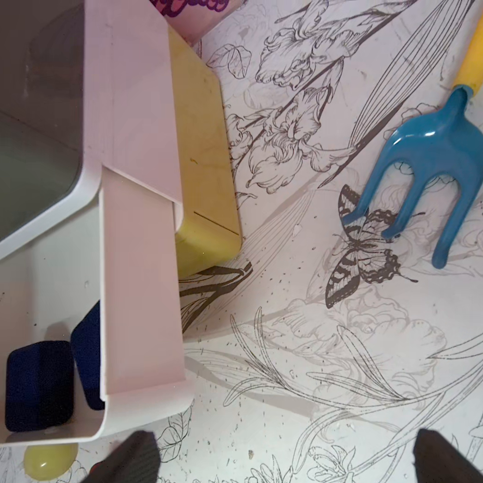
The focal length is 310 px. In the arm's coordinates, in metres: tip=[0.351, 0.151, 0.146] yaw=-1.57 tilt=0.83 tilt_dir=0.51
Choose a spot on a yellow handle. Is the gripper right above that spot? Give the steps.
Yellow handle: pixel (475, 56)
Spot straight below the gripper: (380, 398)
Gap right in the picture: about 0.079 m
Gap up in the picture: about 0.205 m
Picture right, in the arm's axes = (cos(yaw), sin(yaw)) = (cos(-1.57), sin(-1.57)) = (0.001, -1.000)
Picture up, in the arm's axes = (-sin(yaw), cos(yaw)) = (1.000, 0.001)
Move = gap right * picture right + gap up * picture up = 0.079 * (0.001, -1.000) + 0.205 * (1.000, 0.001) = (0.205, -0.079) m
Goal = tip + move = (0.351, 0.151) + (0.205, -0.079) = (0.556, 0.072) m
Length of the move = sqrt(0.205^2 + (-0.079)^2) = 0.220 m
Lined up (within 0.02 m)? 0.220 >= 0.02, so no
